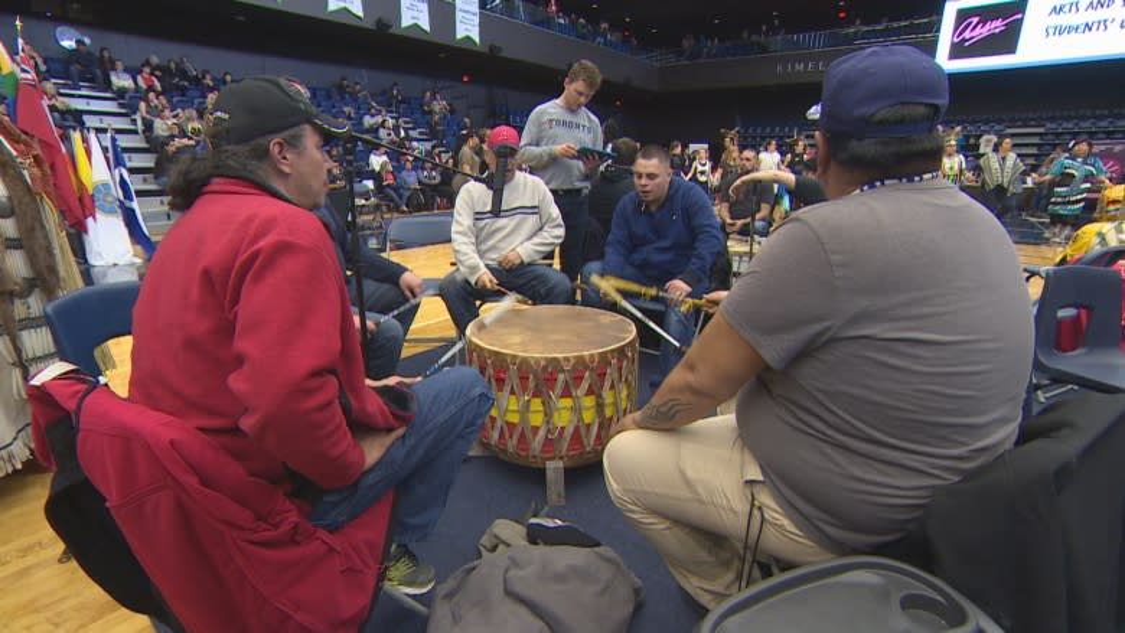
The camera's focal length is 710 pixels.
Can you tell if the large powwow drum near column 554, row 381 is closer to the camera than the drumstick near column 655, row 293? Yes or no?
Yes.
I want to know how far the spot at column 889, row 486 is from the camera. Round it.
1.6 m.
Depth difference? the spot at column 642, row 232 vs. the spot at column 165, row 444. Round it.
2.5 m.
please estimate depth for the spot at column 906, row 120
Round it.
1.6 m.
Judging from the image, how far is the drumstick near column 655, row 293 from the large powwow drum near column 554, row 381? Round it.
1.1 m.
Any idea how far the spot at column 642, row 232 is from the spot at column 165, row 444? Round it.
2.8 m.
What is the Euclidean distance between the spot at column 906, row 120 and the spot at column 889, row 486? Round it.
0.8 m.
